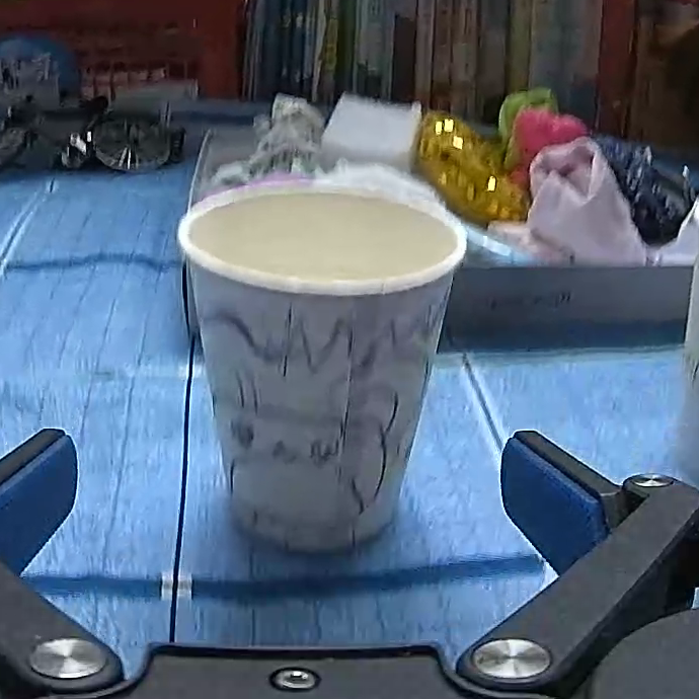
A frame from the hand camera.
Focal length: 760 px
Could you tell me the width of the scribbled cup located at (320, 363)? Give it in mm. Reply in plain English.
A grasp on the scribbled cup located at (320, 363) requires a jaw opening of about 62 millimeters.
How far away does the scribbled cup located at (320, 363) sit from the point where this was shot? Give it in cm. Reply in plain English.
Measured from the camera, the scribbled cup located at (320, 363) is 18 centimeters away.
